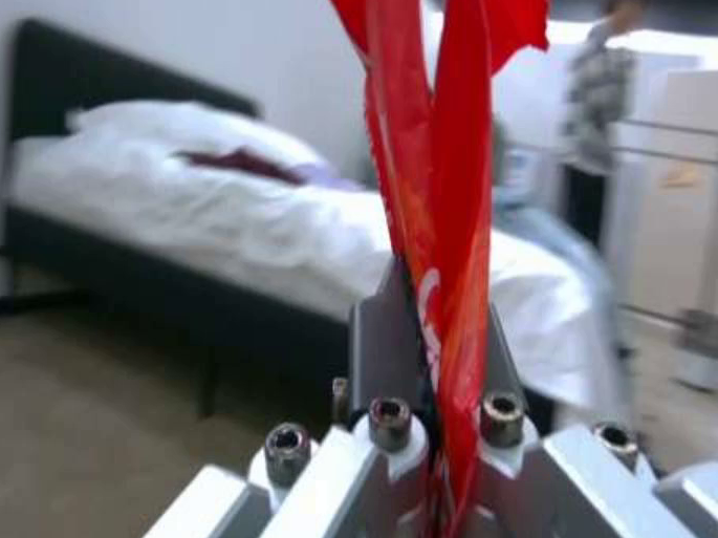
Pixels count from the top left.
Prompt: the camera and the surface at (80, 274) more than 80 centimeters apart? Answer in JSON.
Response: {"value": true}

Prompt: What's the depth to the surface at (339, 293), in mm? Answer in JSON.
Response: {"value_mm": 1270}

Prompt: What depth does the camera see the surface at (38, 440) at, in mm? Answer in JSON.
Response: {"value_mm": 1211}

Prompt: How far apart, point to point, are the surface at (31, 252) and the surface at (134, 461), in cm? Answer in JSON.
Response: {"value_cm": 86.7}

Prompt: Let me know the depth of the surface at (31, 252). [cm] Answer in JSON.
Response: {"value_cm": 173.2}

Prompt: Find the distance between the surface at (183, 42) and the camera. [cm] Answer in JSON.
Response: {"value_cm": 220.6}

